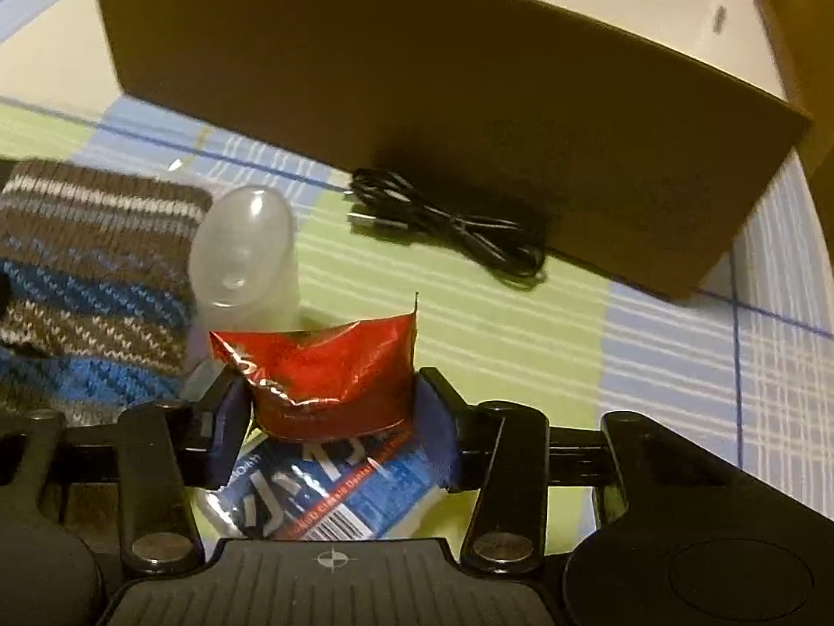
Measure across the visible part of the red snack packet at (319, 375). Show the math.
Actual span ≈ 2.7 cm
Opposite edges: (314, 331), (327, 441)
Span in pixels = √((327 − 314)² + (441 − 331)²) = 111 px
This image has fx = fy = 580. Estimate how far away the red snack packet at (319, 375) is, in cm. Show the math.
Distance = focal length × actual span ÷ span in pixels = 580 × 2.7 ÷ 111 = 14.1 cm
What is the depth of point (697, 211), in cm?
20.7
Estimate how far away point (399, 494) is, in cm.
16.6
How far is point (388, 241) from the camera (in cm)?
27.1
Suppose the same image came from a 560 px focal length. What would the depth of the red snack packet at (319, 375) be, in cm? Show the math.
Distance = focal length × actual span ÷ span in pixels = 560 × 2.7 ÷ 111 = 13.6 cm
